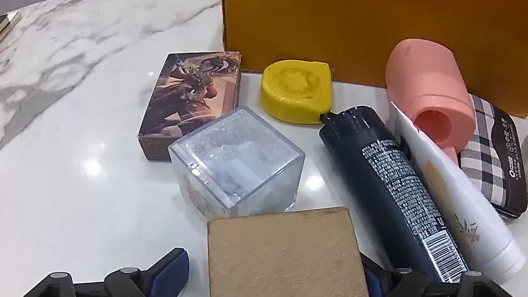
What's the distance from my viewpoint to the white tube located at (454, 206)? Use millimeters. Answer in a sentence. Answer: The z-distance from the camera to the white tube located at (454, 206) is 139 mm.
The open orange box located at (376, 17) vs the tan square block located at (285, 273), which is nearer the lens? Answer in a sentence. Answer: Of the open orange box located at (376, 17) and the tan square block located at (285, 273), the camera is closer to the tan square block.
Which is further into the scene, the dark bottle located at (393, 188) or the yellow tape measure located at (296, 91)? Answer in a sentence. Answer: Between the dark bottle located at (393, 188) and the yellow tape measure located at (296, 91), the object deeper in the scene is the yellow tape measure.
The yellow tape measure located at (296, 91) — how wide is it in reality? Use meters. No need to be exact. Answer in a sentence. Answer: The yellow tape measure located at (296, 91) has a width of 0.05 m.
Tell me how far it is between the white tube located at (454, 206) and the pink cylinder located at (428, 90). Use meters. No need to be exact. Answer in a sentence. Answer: Between the white tube located at (454, 206) and the pink cylinder located at (428, 90), the distance is 0.07 m.
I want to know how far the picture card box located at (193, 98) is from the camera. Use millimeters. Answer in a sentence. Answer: The range from the camera to the picture card box located at (193, 98) is 193 mm.
